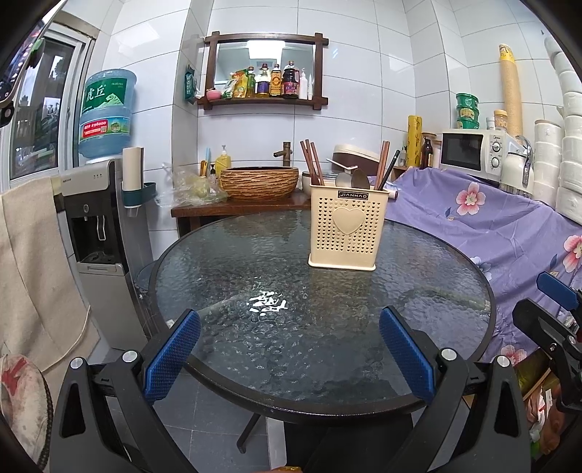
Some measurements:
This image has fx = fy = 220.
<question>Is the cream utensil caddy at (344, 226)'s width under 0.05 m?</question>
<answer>No</answer>
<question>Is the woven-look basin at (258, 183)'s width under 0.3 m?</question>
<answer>Yes</answer>
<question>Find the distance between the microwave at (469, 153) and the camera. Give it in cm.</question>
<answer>77 cm</answer>
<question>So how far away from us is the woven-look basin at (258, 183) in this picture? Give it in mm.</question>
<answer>920 mm</answer>
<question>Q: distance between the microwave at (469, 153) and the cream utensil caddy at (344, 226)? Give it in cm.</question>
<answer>98 cm</answer>
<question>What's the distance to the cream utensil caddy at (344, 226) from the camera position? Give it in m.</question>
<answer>0.39 m</answer>
